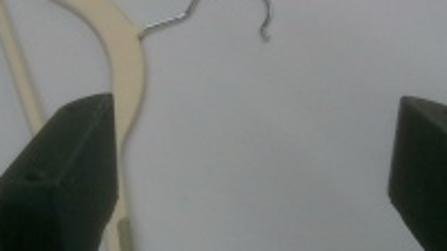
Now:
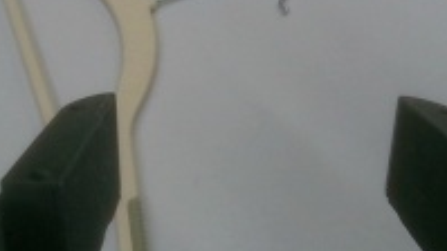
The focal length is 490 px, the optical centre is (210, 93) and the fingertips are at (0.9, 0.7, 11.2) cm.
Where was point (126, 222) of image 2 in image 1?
[116, 242]
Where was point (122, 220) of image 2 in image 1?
[112, 239]
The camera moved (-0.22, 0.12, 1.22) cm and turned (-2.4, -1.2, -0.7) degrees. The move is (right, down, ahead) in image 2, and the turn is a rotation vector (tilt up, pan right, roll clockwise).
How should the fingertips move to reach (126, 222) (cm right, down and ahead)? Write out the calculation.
Match in image 1: (116, 242)
Lens distortion: small
Without the rotation = (116, 242) rotated by (2.4, 1.2, 0.7) degrees = (126, 218)
Parallax in y = 218 - 222 = -4 px, too small to triangulate
Estimated depth ≈ 21.1 cm
Right of the camera = (x - centre x) × depth / focal length = (126 - 210) × 21.1 / 490 = -3.6 cm
Down from the camera = (y - centre y) × depth / focal length = (222 - 93) × 21.1 / 490 = 5.6 cm
Offset = (right, down, depth) - fingertips = (-3.6, 5.6, 21.1) - (0.9, 0.7, 11.2) = (-4.5, 4.9, 9.9) cm
Is that point where the fingertips would close? no
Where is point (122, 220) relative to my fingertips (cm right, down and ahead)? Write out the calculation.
Match in image 1: (112, 239)
Lens distortion: small
Without the rotation = (112, 239) rotated by (2.4, 1.2, 0.7) degrees = (122, 215)
Parallax in y = 215 - 220 = -5 px, too small to triangulate
Estimated depth ≈ 21.1 cm
Right of the camera = (x - centre x) × depth / focal length = (122 - 210) × 21.1 / 490 = -3.8 cm
Down from the camera = (y - centre y) × depth / focal length = (220 - 93) × 21.1 / 490 = 5.5 cm
Offset = (right, down, depth) - fingertips = (-3.8, 5.5, 21.1) - (0.9, 0.7, 11.2) = (-4.7, 4.8, 9.9) cm
Is that point where the fingertips would close? no
